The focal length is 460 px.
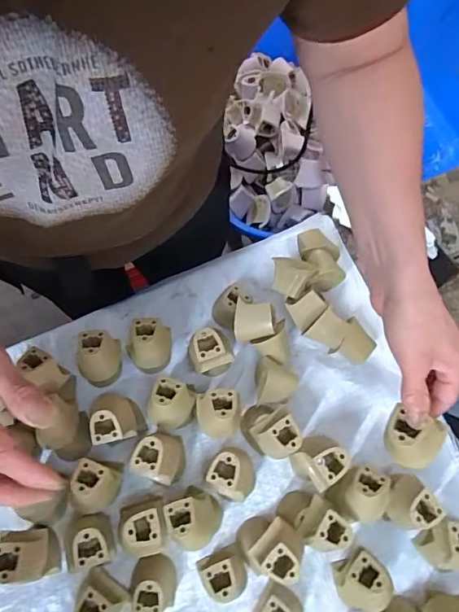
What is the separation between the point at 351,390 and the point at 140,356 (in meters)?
0.230

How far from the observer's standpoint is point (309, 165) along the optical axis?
75.4 centimetres

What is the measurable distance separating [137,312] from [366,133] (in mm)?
312

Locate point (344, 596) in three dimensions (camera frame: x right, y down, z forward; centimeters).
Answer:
(10.8, 27.3, 43.3)

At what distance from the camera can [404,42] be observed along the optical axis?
33.9cm

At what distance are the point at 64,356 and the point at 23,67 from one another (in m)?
0.353

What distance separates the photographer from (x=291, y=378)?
482 mm

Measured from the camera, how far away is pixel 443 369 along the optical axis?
0.345 metres

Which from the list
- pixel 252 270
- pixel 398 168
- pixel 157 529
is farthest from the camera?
pixel 252 270

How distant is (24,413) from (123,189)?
157mm

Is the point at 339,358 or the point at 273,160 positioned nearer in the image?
the point at 339,358

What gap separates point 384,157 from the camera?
35.3 centimetres

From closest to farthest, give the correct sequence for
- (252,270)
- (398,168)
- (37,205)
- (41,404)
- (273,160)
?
(41,404) < (37,205) < (398,168) < (252,270) < (273,160)

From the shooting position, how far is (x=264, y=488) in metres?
0.482

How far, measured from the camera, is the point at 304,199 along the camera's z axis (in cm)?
75.2

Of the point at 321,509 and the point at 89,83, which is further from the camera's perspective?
the point at 321,509

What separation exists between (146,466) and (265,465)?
135 mm

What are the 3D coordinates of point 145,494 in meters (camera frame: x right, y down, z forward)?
(-0.086, 0.193, 0.473)

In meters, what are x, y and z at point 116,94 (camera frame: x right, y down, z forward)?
(-0.058, -0.109, 0.239)

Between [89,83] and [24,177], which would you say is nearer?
[89,83]

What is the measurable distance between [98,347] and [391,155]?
0.313 meters

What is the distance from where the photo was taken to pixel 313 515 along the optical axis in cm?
44.0

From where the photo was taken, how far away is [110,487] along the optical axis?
437 millimetres
